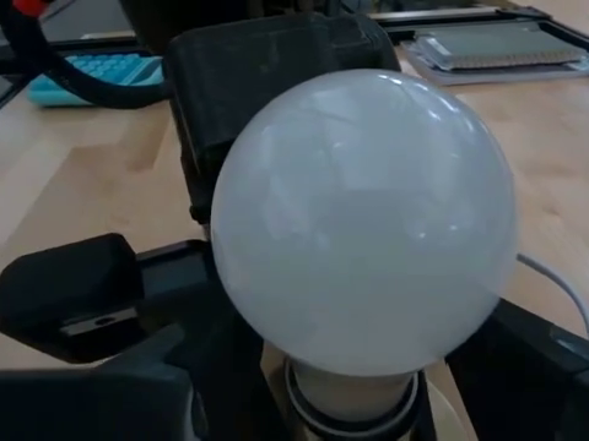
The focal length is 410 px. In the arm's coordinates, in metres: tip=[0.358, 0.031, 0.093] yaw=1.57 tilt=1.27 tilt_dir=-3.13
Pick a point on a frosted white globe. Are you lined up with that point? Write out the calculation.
Frosted white globe: at (365, 221)
Where the gripper would land if lowered straight down: (350, 292)
Offset right in the image ≈ -0.001 m
Offset up in the image ≈ -0.025 m (as if seen from straight overhead; perspective puts the point's pixel above the landing spot)
Image right, in the arm's axes = (cos(yaw), sin(yaw)) = (cos(1.57), sin(1.57)) = (0.001, 1.000)
Image up, in the arm's axes = (-sin(yaw), cos(yaw)) = (-1.000, 0.001)
Move = offset right × image right + offset up × image up = -0.001 × (0.001, 1.000) + (-0.025) × (-1.000, 0.001) = (0.025, -0.001) m
Target = tip + move = (0.358, 0.031) + (0.025, -0.001) = (0.383, 0.030) m
Distance to move = √(0.025² + (-0.001)²) = 0.025 m
Lined up (within 0.02 m)? 0.025 ≥ 0.02, so no
